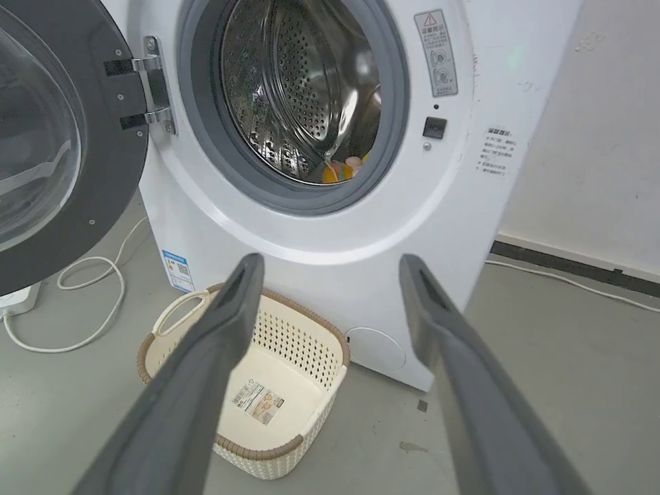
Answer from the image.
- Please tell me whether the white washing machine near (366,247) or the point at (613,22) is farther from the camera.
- the point at (613,22)
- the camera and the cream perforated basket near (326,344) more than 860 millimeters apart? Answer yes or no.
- no
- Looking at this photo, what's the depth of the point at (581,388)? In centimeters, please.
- 65.4 centimeters
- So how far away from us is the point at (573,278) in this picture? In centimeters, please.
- 90.2 centimeters
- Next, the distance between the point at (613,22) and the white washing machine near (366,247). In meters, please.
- 0.675 meters
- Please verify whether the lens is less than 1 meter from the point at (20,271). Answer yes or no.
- yes
